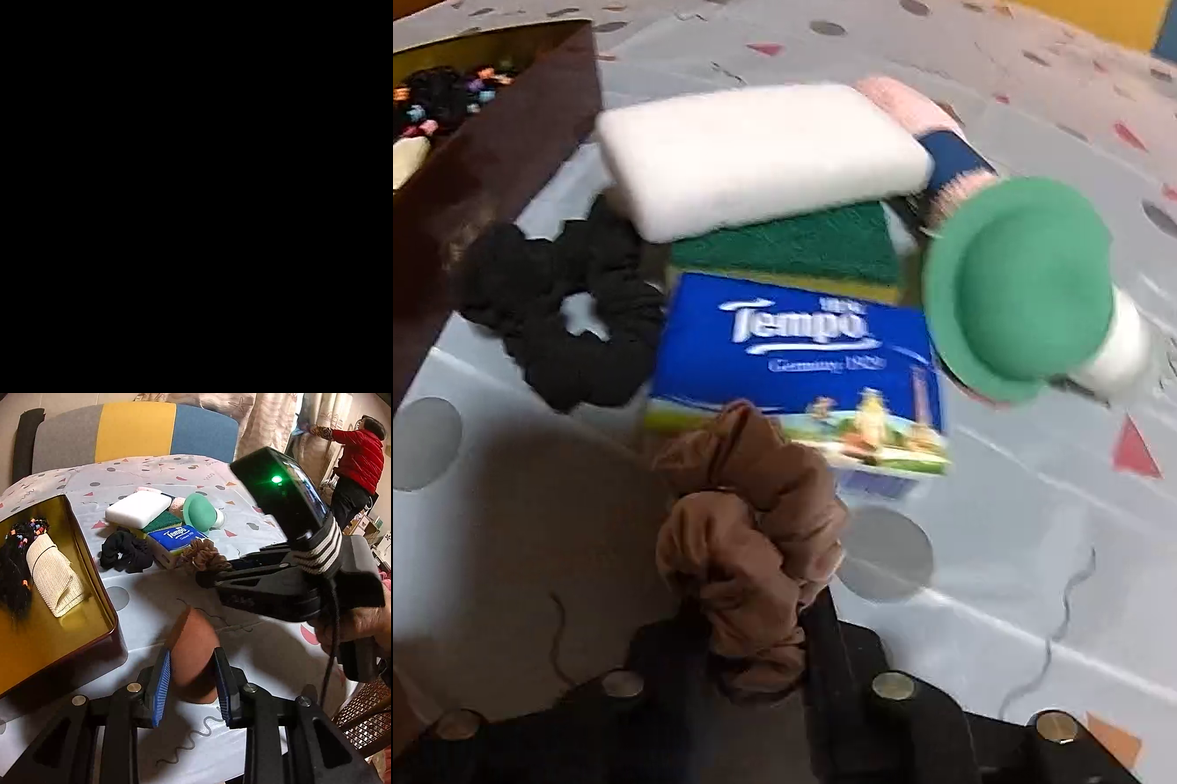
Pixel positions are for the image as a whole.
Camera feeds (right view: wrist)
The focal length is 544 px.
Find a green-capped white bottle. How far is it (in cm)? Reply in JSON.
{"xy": [1018, 290], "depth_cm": 13.9}
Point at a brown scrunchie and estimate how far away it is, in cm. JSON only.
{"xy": [746, 530], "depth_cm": 9.2}
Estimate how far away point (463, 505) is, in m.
0.132
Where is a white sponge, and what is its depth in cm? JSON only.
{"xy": [757, 153], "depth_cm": 13.8}
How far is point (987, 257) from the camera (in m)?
0.140
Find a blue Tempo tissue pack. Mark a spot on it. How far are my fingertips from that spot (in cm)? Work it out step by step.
Where the fingertips would meet: at (756, 588), depth ≈ 12.9 cm
Blue Tempo tissue pack: at (800, 360), depth ≈ 13.0 cm
Forward = object depth − fingertip depth = 13.0 − 12.9 = 0.1 cm
Right of the fingertips ≈ 1.0 cm
Down from the fingertips ≈ -5.5 cm
Total distance = √(forward² + right² + down²) = √(0.1² + 1.0² + (-5.5)²) = 5.6 cm
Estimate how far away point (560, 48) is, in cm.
17.2
